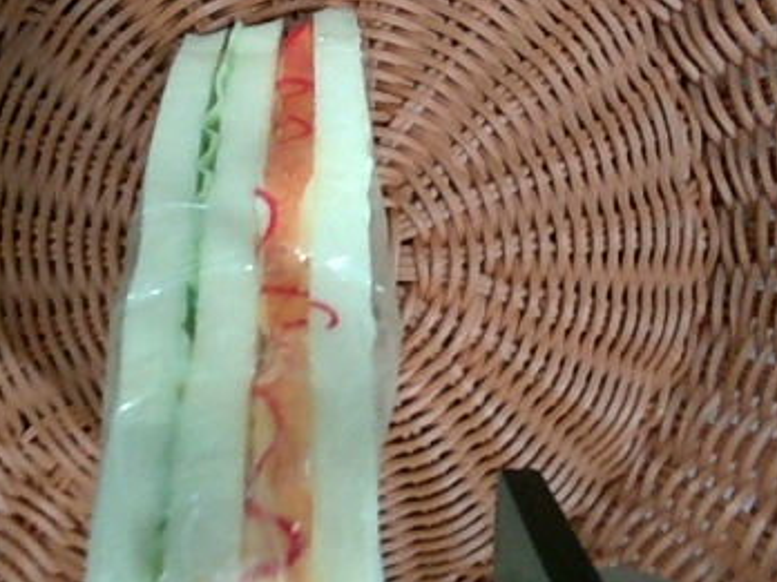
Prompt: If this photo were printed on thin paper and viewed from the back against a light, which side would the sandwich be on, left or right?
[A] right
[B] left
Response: A

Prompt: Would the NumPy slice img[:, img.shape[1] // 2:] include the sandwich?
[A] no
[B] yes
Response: A

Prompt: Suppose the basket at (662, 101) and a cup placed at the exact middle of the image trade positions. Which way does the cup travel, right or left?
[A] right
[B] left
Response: A

